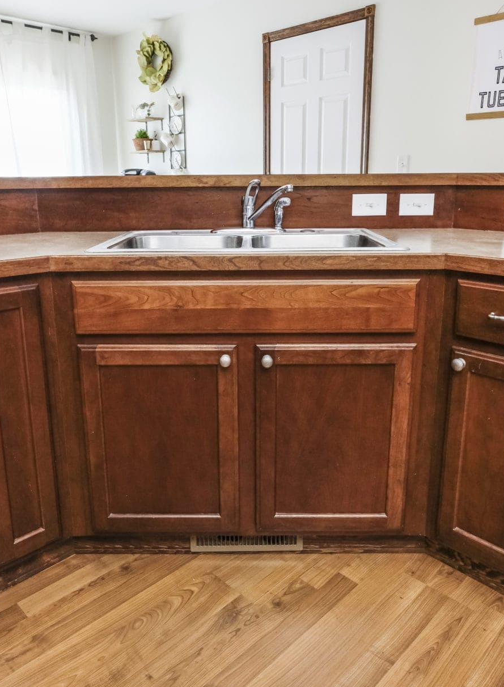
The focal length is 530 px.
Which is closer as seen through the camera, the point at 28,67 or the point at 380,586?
the point at 380,586

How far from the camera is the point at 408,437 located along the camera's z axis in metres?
1.32

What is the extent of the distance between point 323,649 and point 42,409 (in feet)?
2.75

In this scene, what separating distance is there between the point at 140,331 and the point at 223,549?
0.65 metres

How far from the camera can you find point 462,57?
8.74 feet

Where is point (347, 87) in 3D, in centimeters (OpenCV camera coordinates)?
(57, -154, 321)

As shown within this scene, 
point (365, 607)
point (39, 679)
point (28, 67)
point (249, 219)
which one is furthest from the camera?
point (28, 67)

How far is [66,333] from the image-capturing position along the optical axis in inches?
49.8

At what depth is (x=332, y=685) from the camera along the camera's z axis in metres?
1.04

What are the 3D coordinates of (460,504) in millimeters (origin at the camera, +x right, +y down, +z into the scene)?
(512, 394, 1307)

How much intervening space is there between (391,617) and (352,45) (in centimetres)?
308

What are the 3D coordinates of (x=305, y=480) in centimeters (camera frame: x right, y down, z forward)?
(14, 35, 135)

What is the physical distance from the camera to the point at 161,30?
4604mm

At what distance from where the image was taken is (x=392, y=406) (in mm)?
1299

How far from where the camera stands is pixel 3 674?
107 centimetres

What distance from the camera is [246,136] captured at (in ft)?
12.9

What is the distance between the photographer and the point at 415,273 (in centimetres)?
122

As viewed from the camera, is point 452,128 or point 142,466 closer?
point 142,466

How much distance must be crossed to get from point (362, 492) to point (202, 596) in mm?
467

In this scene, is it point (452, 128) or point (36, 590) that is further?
point (452, 128)

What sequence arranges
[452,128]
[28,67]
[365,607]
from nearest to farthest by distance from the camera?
[365,607], [452,128], [28,67]

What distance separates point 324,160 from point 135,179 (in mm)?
2019

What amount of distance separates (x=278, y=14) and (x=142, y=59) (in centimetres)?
160
